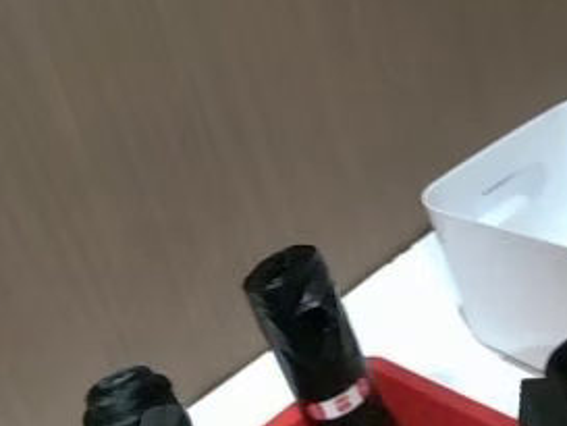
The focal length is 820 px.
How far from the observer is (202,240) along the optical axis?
23.89 inches

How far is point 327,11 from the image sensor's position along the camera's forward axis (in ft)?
2.09

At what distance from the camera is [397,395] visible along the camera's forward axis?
46.7 centimetres

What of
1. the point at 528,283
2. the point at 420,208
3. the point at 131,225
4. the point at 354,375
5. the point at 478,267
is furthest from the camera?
the point at 420,208

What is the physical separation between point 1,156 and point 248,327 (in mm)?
235

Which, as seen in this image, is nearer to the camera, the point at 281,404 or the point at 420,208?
the point at 281,404

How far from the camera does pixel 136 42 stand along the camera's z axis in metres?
0.55

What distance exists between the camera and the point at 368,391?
1.401 ft

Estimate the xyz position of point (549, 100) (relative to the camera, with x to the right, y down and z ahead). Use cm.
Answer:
(27.4, -11.6, 82.7)

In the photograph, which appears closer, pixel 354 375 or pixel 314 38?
pixel 354 375

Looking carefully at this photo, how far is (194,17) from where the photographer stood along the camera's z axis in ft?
1.87

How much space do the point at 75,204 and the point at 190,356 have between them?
150 mm

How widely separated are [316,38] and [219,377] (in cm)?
27.2

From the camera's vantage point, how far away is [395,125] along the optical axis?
0.70 m

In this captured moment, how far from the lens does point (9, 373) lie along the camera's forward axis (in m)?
0.54

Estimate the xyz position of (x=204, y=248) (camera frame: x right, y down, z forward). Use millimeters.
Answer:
(-57, 25, 609)

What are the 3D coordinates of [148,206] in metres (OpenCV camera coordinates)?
(-0.093, -0.005, 0.575)

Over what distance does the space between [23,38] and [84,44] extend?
0.04m

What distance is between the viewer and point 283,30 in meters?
0.61

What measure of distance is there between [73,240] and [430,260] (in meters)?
0.31

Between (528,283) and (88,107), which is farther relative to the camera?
(88,107)

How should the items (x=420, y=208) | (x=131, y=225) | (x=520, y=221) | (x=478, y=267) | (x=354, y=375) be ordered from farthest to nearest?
(x=420, y=208) → (x=520, y=221) → (x=131, y=225) → (x=478, y=267) → (x=354, y=375)

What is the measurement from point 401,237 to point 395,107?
4.65 inches
